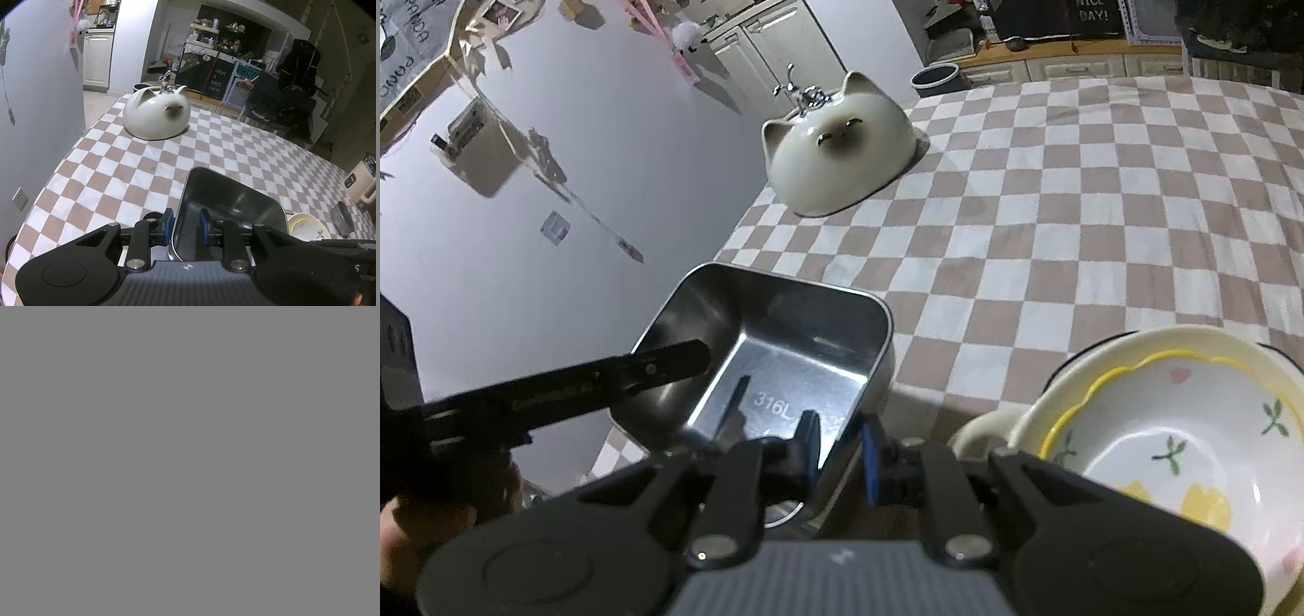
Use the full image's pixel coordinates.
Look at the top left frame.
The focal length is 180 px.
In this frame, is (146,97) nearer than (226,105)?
Yes

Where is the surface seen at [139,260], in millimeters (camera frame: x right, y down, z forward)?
(-19, 35, 62)

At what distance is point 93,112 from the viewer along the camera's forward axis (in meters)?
1.65

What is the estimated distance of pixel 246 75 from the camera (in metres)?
1.69

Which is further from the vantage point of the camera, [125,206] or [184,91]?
[184,91]

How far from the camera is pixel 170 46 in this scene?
1.87 meters

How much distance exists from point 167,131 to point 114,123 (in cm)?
14.5

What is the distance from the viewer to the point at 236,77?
1.73 metres

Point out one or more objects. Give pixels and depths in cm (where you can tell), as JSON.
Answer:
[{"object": "rectangular steel tray", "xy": [233, 200], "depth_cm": 19.8}, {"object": "white cat-faced bowl", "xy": [156, 113], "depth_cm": 36.4}, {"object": "checkered table", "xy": [141, 165], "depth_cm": 35.0}, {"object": "dark grey cup", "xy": [342, 219]}, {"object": "beige appliance", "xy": [359, 181]}]

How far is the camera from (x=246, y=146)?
51.0 cm

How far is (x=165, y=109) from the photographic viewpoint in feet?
1.21

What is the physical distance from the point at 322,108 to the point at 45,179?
9.534 ft

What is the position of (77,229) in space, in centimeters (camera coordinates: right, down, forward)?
(-17.0, 8.9, 22.2)

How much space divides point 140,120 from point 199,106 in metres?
1.82

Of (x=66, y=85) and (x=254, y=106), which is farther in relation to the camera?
(x=254, y=106)

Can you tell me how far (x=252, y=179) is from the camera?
41.3 centimetres

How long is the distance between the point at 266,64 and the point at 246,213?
2.16m

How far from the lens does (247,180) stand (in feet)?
1.32
